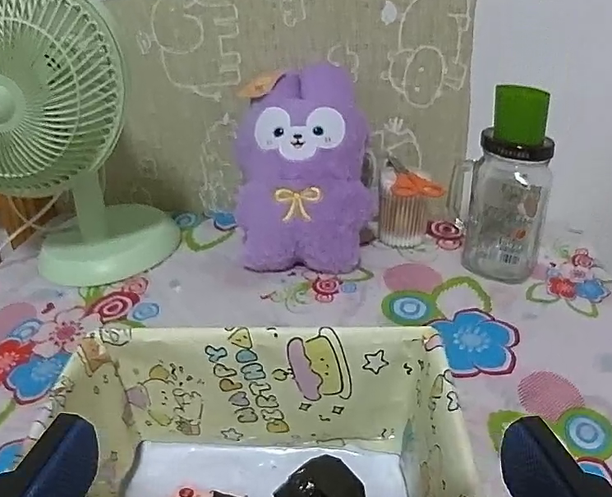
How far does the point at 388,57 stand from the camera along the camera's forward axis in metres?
0.537

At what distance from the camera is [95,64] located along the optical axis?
375 mm

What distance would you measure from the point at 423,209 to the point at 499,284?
0.116 meters

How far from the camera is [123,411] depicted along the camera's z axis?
27.9 centimetres

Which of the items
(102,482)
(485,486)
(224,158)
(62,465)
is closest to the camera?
(62,465)

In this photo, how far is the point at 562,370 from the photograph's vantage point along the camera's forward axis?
14.26 inches

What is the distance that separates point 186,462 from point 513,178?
36.2cm

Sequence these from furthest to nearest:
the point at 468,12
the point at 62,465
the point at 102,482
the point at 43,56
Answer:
the point at 468,12 → the point at 43,56 → the point at 102,482 → the point at 62,465

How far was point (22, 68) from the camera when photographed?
0.355 metres

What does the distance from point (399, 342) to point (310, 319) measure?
184 mm

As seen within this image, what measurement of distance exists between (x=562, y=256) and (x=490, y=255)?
12.1 cm

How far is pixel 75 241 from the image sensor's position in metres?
0.545

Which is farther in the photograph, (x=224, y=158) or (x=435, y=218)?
(x=224, y=158)

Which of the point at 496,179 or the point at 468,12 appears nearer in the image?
the point at 496,179

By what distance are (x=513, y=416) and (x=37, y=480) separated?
32.6 centimetres

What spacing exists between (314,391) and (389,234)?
11.97 inches

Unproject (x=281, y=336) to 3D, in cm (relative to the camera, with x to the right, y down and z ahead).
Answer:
(-1.3, 4.6, 26.4)

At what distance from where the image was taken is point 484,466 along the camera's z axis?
0.290 m

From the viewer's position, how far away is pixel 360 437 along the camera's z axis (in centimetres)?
29.0

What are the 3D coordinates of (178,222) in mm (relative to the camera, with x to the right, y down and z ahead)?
(-160, -34, 623)

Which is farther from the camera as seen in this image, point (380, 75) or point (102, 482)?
point (380, 75)

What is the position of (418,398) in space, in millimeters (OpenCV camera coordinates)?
(61, 80, 260)

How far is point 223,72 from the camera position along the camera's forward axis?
56.8 cm
